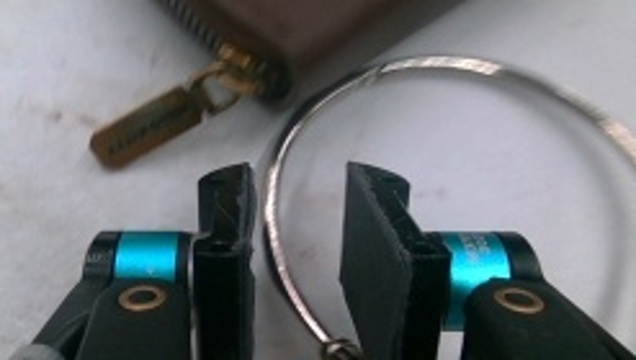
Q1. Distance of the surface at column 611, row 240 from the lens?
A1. 13.5 cm

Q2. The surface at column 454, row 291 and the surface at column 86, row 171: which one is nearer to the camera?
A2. the surface at column 454, row 291

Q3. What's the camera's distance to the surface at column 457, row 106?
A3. 14.0 cm

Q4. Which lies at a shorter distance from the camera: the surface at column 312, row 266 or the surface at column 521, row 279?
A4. the surface at column 521, row 279

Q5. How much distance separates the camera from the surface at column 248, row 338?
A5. 7.9 cm

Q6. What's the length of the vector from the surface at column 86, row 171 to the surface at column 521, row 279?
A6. 8.6 cm

